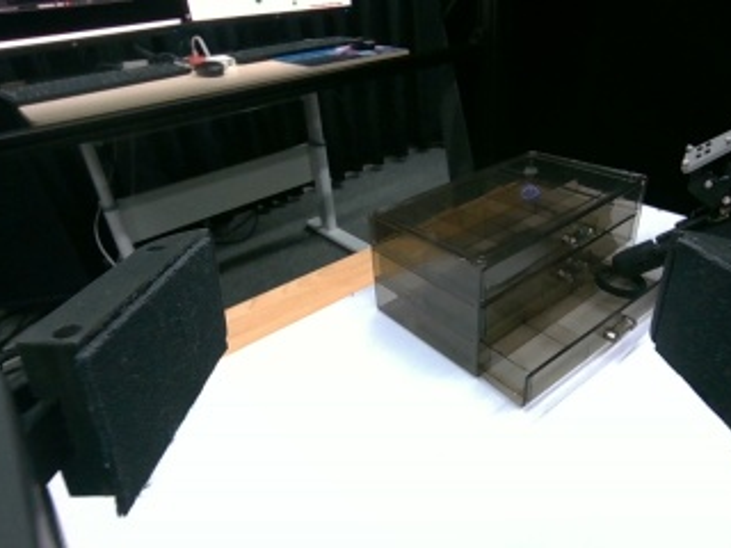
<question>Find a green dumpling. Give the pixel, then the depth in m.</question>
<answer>I don't see the green dumpling anywhere in the frame.</answer>
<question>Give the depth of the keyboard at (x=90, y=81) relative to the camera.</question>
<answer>1.34 metres.</answer>
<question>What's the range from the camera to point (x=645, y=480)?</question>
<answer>0.30 metres.</answer>
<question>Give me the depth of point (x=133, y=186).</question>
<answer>1.99 metres.</answer>
